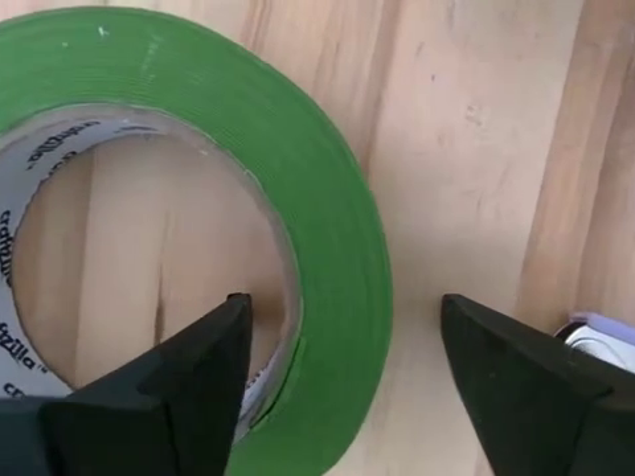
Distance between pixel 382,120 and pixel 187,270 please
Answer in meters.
Close to 0.061 meters.
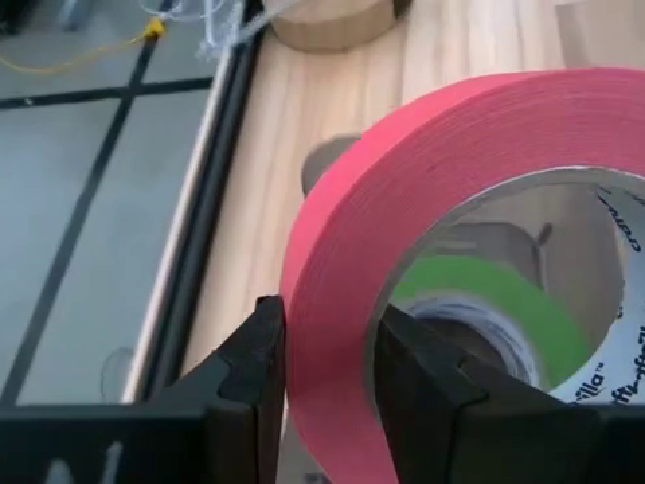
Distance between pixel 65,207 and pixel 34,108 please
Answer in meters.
Close to 0.694 meters.
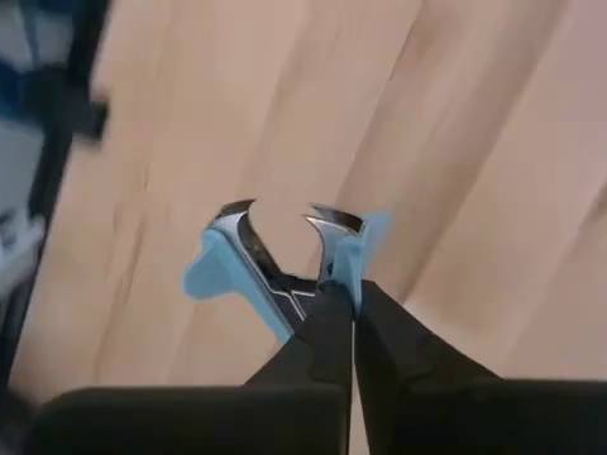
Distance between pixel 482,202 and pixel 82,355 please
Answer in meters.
Close to 0.225 meters.
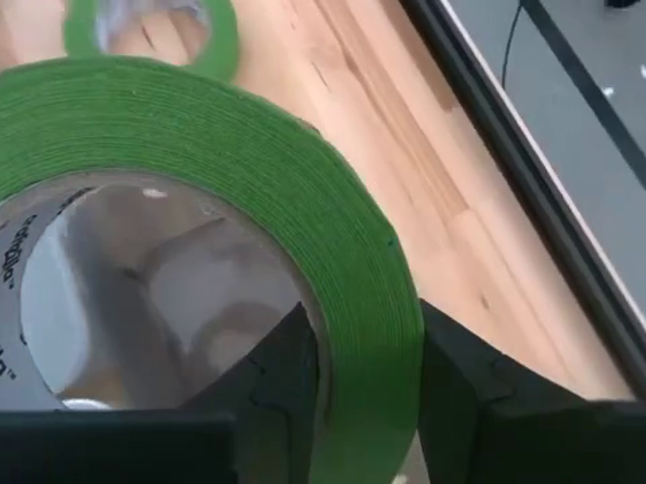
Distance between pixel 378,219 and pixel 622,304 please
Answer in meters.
Close to 0.299 meters.
